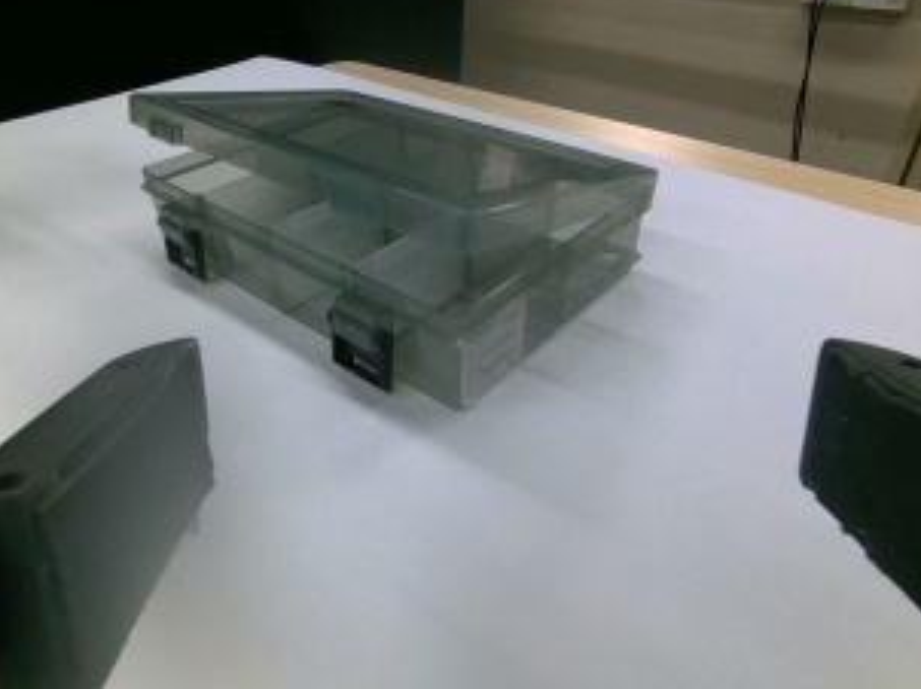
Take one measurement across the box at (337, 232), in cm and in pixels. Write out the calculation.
Actual span ≈ 20.9 cm
Endpoints: (145, 184), (597, 297)
Span in the image = √((597 - 145)² + (297 - 184)²) = 466 px
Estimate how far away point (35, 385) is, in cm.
24.7
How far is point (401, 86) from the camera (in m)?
0.63
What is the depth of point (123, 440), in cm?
7.1
